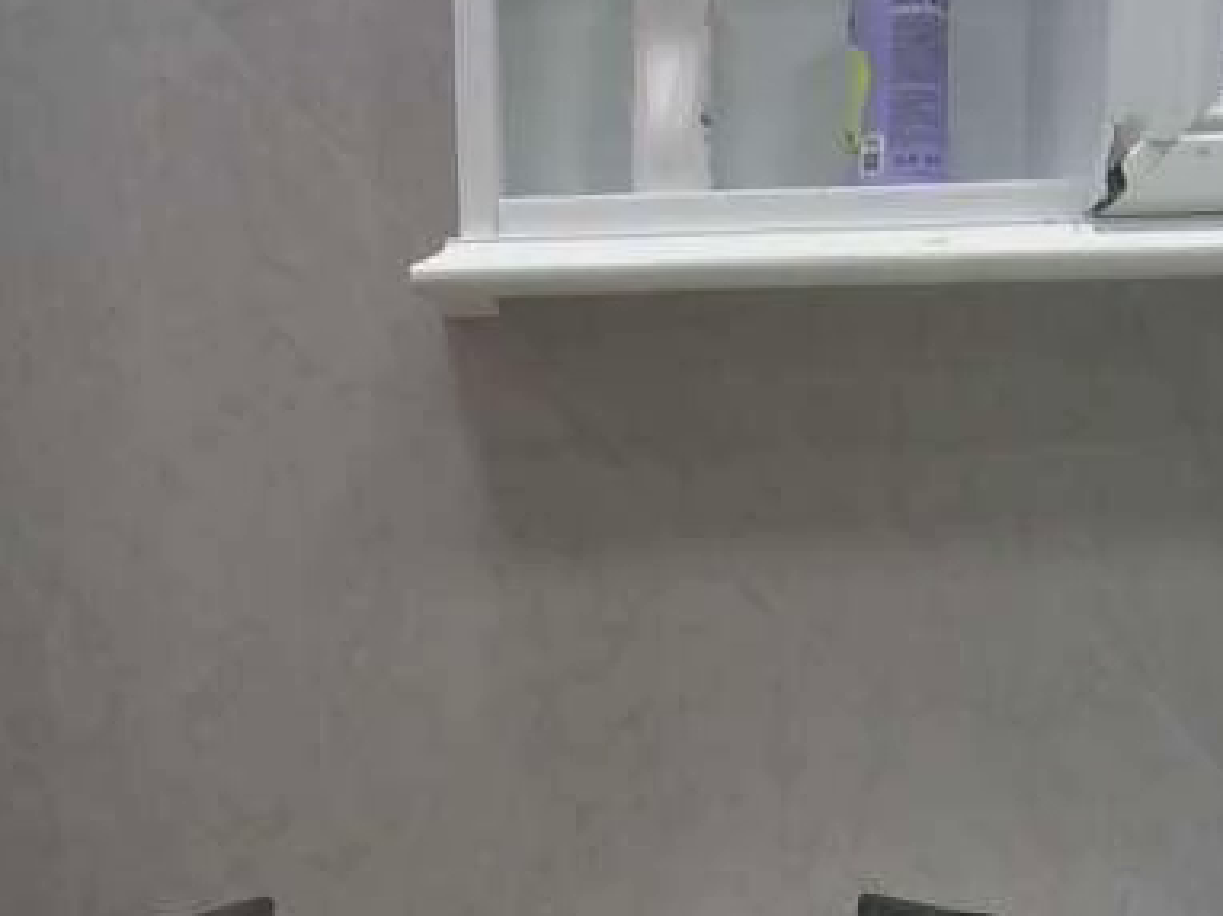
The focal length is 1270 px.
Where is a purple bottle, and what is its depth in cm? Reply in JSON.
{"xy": [901, 8], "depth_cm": 56.0}
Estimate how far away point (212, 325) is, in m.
0.677
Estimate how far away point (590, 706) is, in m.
0.694
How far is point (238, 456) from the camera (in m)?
0.686
